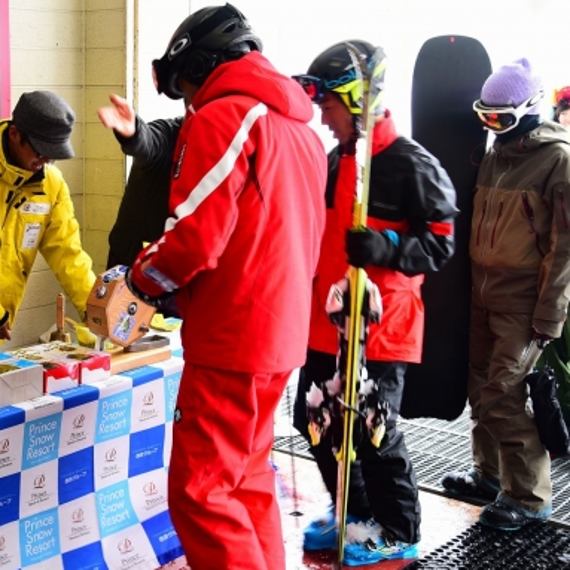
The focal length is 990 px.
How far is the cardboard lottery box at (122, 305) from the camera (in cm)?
329.5
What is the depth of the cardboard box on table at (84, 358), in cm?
324.6
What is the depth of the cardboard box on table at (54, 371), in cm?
313.9
